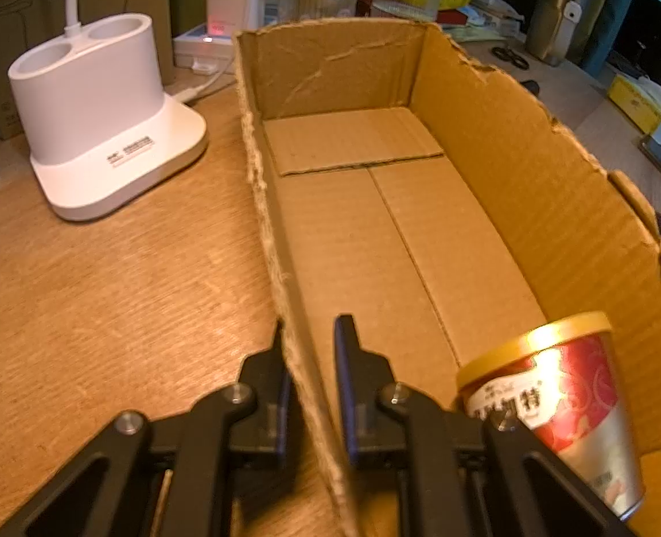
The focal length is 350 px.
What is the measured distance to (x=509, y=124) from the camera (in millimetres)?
147

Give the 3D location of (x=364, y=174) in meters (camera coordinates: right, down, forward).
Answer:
(0.019, -0.051, 0.186)

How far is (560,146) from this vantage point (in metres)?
0.122

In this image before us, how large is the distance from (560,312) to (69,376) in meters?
0.210

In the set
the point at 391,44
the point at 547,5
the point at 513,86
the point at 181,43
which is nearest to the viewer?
the point at 513,86

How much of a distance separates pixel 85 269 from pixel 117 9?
0.597 feet

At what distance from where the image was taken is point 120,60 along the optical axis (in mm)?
138

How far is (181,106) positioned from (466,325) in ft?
0.668

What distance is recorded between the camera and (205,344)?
0.125 meters

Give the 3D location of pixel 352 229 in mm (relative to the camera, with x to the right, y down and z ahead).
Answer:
(10, -18, 165)

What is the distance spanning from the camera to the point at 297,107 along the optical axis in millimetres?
204

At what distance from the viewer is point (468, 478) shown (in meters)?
0.068

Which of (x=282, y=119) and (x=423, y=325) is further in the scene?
(x=282, y=119)

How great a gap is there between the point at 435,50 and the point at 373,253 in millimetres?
136

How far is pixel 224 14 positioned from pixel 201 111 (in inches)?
3.77

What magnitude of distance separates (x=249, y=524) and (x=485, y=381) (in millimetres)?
87

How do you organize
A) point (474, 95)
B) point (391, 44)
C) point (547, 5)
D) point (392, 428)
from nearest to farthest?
point (392, 428) → point (474, 95) → point (391, 44) → point (547, 5)

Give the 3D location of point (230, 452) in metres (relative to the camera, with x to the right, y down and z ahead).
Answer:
(-0.021, 0.041, 0.067)

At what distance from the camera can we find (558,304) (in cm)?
13.8

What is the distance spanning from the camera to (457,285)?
0.153 meters

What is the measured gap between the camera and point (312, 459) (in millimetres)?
109

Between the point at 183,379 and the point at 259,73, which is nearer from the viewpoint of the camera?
the point at 183,379

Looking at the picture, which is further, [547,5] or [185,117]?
[547,5]
